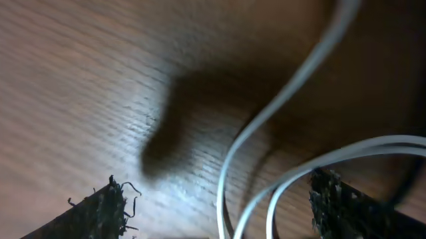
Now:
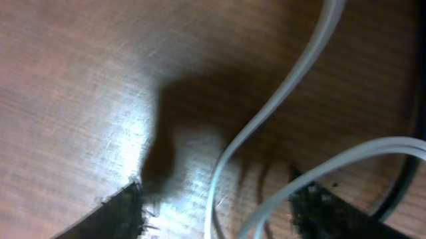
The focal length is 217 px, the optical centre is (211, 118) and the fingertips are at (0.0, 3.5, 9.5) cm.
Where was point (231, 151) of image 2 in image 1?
[241, 141]
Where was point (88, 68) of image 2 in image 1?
[115, 55]
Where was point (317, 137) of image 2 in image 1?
[324, 132]
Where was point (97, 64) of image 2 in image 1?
[124, 52]
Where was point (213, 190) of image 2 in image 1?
[222, 176]
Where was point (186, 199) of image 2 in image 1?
[196, 183]
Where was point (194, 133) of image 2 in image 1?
[208, 121]
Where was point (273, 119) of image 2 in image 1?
[283, 112]
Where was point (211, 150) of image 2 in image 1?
[222, 138]
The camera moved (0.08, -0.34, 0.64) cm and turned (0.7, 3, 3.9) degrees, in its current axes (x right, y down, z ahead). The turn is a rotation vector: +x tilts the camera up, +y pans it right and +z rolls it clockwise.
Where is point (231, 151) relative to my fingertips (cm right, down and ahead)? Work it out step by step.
Match in image 1: (241, 141)
Lens distortion: small
Corrected for the turn = (241, 141) rotated by (-0.7, -3, -3.9) degrees = (231, 142)
Shift in y = 142 - 151 = -9 px, too small to triangulate
Estimated depth ≈ 9.3 cm
Right of the camera = (x - centre x) * depth / focal length = (231 - 211) * 9.3 / 217 = 0.9 cm
Down from the camera = (y - centre y) * depth / focal length = (151 - 118) * 9.3 / 217 = 1.4 cm
Offset = (right, down, depth) - fingertips = (0.9, 1.4, 9.3) - (0.0, 3.5, 9.5) = (0.9, -2.1, -0.2) cm
Is that point where the fingertips would close? no
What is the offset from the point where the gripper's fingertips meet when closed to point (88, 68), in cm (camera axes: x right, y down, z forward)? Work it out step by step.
Match in image 1: (115, 55)
Lens distortion: small
Corrected for the turn = (115, 55) rotated by (-0.7, -3, -3.9) degrees = (97, 63)
Shift in x = 97 - 88 = 9 px, too small to triangulate
Estimated depth ≈ 8.5 cm
Right of the camera = (x - centre x) * depth / focal length = (88 - 211) * 8.5 / 217 = -4.8 cm
Down from the camera = (y - centre y) * depth / focal length = (68 - 118) * 8.5 / 217 = -2.0 cm
Offset = (right, down, depth) - fingertips = (-4.8, -2.0, 8.5) - (0.0, 3.5, 9.5) = (-4.8, -5.5, -1.0) cm
Is that point where the fingertips would close? no
